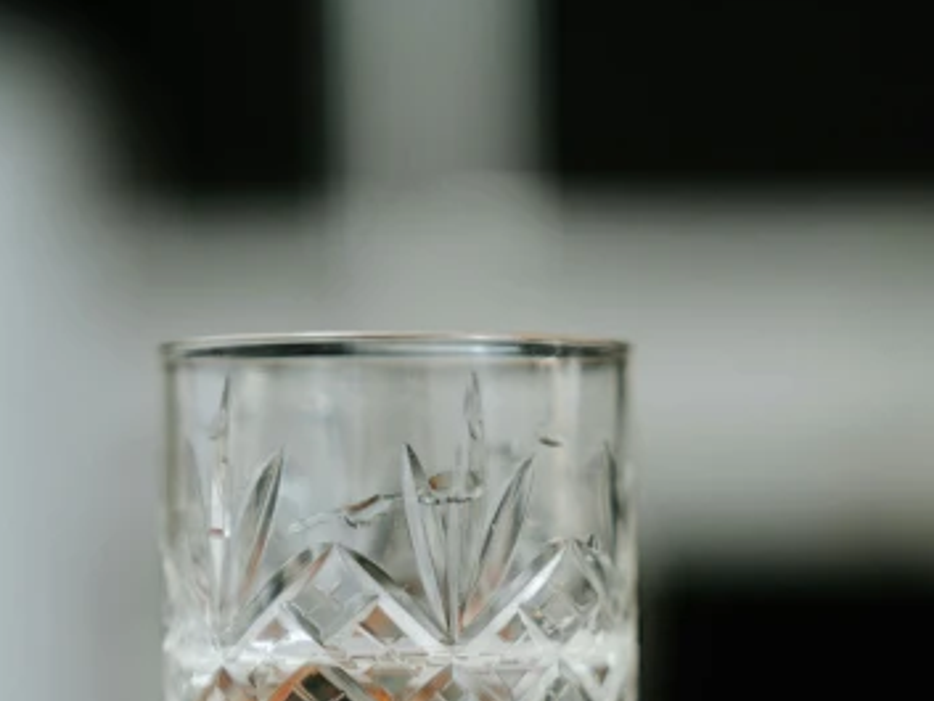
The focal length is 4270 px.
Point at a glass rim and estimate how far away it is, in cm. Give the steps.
Position in the image: (392, 347)
Edge pixels: (160, 347), (625, 347)
Apparent size = 625 - 160 = 465 px
True size ≈ 5.8 cm
Distance from the camera = focal length * true size / apparent size = 4270 * 5.8 / 465 = 53.3 cm
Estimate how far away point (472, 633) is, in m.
0.54
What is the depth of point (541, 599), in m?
0.54
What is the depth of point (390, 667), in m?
0.53
